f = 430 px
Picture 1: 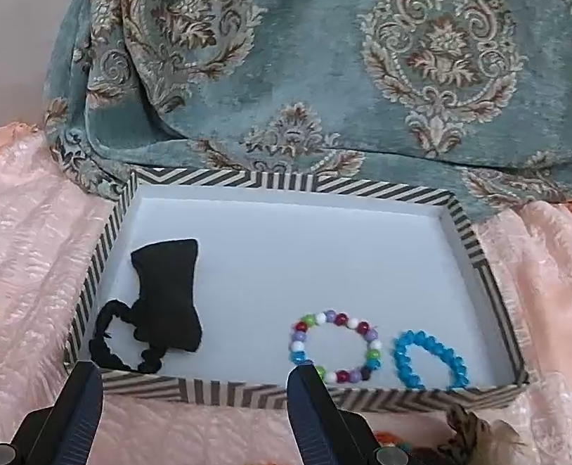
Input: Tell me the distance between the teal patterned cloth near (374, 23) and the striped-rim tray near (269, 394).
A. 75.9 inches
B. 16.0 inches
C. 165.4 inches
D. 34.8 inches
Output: B
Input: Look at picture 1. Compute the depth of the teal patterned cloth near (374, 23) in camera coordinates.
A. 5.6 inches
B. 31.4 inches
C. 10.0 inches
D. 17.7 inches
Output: D
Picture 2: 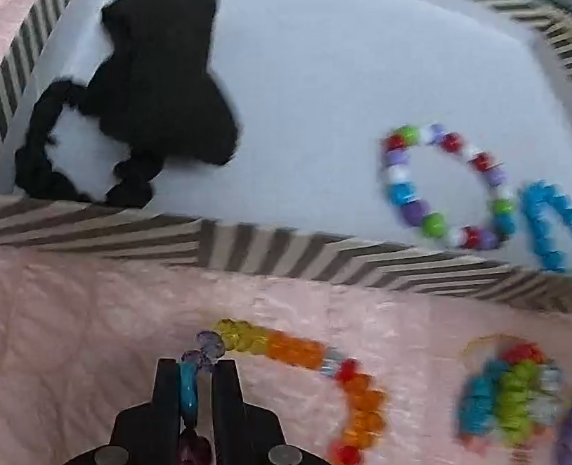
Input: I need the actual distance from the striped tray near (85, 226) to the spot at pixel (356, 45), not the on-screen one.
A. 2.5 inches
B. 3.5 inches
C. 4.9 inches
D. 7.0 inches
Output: D
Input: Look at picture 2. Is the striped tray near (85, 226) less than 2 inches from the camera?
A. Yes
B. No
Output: B
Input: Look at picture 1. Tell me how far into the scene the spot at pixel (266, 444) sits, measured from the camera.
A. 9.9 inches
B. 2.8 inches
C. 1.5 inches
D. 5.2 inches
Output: A
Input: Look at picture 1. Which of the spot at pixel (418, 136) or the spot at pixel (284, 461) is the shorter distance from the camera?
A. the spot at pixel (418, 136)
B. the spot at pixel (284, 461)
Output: B
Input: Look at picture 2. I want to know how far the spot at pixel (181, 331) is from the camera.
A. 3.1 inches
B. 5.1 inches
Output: B
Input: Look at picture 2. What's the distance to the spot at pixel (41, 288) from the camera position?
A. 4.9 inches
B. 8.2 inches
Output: A
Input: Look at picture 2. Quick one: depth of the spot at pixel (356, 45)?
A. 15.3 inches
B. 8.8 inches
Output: B
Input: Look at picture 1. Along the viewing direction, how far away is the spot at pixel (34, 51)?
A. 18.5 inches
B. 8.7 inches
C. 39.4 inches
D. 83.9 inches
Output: A
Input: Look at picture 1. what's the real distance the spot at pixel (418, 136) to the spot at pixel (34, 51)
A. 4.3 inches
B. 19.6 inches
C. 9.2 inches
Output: B
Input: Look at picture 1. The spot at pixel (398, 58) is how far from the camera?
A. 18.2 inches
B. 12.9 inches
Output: A
